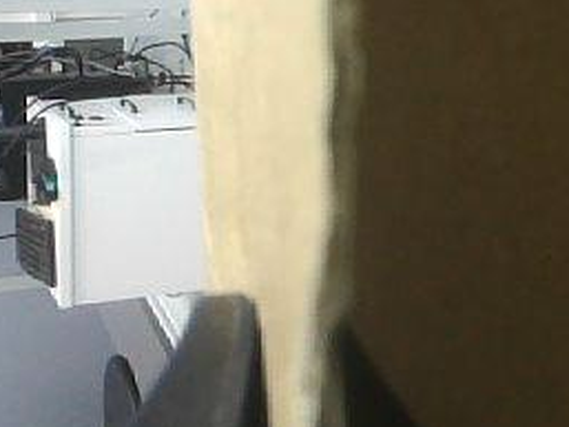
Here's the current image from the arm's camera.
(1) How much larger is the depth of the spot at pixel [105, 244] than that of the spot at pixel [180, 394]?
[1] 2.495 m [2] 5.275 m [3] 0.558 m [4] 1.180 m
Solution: [1]
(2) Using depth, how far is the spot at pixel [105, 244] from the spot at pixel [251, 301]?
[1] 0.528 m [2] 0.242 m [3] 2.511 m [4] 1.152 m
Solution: [3]
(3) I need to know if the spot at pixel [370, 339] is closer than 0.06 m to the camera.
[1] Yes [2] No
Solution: [2]
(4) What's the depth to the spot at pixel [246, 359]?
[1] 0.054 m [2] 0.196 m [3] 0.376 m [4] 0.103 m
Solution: [4]
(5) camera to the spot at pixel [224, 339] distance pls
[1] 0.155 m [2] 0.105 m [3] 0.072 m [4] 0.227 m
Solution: [2]
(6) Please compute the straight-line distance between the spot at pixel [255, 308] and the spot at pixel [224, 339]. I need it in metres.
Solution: 0.008 m.
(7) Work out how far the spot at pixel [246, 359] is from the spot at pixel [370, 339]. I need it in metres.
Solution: 0.011 m.
